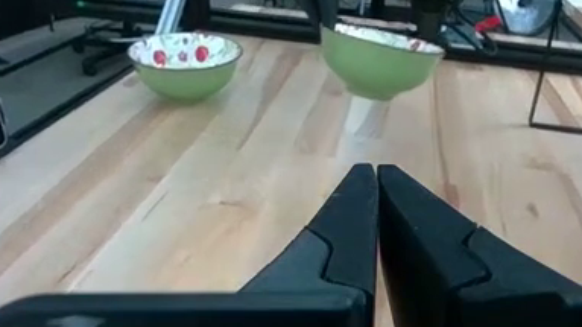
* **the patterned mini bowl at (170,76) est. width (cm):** 9.9
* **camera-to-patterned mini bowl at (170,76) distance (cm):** 49.9
